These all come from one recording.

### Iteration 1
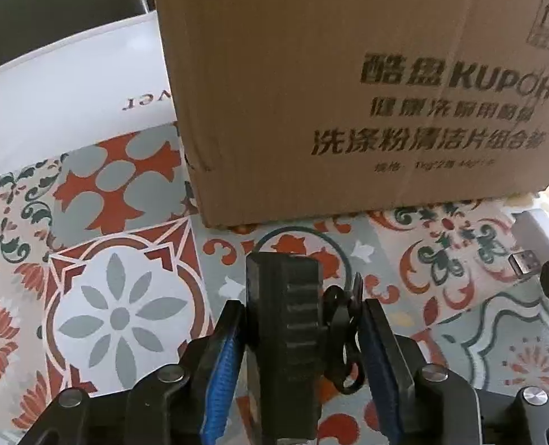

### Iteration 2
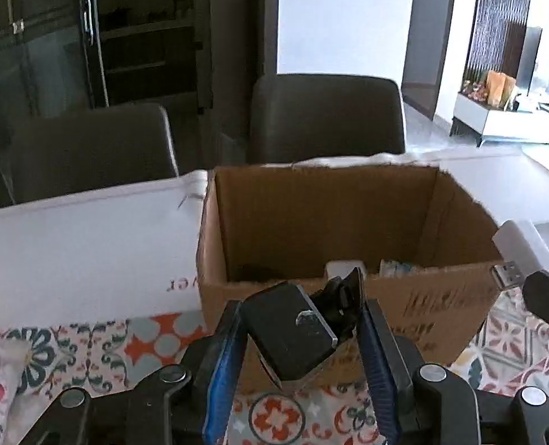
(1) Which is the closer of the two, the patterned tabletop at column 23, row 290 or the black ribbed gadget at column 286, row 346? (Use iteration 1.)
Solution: The black ribbed gadget
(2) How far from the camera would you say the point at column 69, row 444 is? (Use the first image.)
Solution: 51 mm
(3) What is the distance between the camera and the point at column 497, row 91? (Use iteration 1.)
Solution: 120 mm
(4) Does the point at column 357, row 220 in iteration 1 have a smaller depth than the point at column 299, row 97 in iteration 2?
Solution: Yes
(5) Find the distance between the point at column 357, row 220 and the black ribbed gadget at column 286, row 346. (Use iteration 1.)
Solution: 109 mm
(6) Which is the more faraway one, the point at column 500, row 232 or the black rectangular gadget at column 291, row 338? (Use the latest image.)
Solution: The point at column 500, row 232
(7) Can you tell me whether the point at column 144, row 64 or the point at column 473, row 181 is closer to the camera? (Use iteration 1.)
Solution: The point at column 473, row 181
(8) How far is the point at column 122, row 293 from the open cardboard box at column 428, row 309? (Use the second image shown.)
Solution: 342 mm
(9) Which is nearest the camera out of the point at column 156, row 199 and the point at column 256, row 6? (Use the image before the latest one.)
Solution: The point at column 256, row 6
